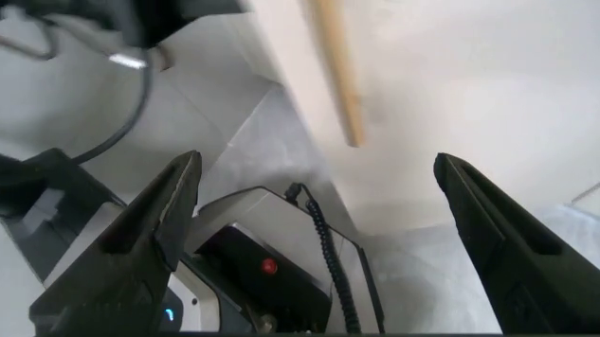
Would you say the spot at pixel column 301, row 294 sits under 1000 millimeters away from the camera? Answer in JSON.
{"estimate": true}

Which is nearer in depth, the spot at pixel column 152, row 155 or the spot at pixel column 92, row 74? Answer in JSON.
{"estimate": "spot at pixel column 92, row 74"}

Camera-wise, the spot at pixel column 273, row 106 or the spot at pixel column 279, row 239, which is closer? Answer in JSON.
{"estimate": "spot at pixel column 279, row 239"}

For the spot at pixel column 208, row 110 and the spot at pixel column 145, row 26, which is farther from the camera? Answer in JSON.
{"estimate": "spot at pixel column 208, row 110"}

How distant is the spot at pixel column 279, row 239 from the spot at pixel column 152, row 155, in mm? Answer in JSON.
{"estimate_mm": 439}

